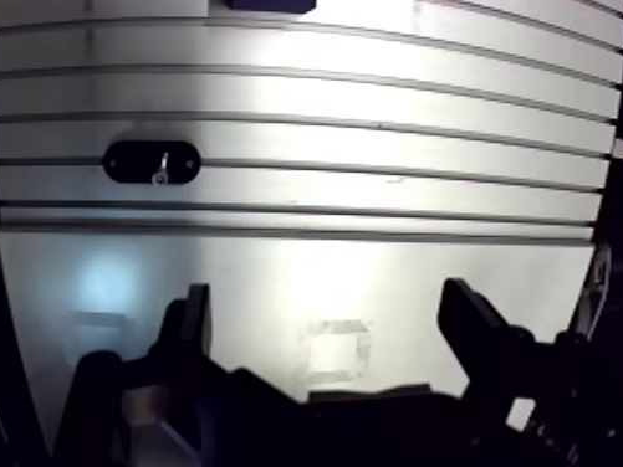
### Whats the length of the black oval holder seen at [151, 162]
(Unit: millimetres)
109 mm.

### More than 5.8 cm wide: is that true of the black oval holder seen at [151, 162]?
Nope.

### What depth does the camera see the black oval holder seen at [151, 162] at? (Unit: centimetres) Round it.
49 cm.

